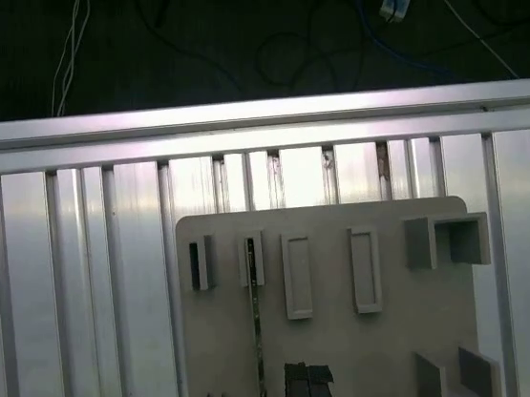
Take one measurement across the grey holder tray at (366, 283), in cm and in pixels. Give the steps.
True size: about 20.6 cm
Edge pixels: (184, 327), (474, 307)
Size in pixels = sqrt((474 - 184)^2 + (327 - 307)^2) = 291 px
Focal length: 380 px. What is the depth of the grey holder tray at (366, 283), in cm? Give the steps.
Depth = focal length * true size / size in pixels = 380 * 20.6 / 291 = 26.9 cm
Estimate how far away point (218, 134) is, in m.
0.276
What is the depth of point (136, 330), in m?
0.268
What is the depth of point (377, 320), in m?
0.266
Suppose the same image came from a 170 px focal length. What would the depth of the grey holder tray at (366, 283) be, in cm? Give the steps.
Depth = focal length * true size / size in pixels = 170 * 20.6 / 291 = 12.0 cm
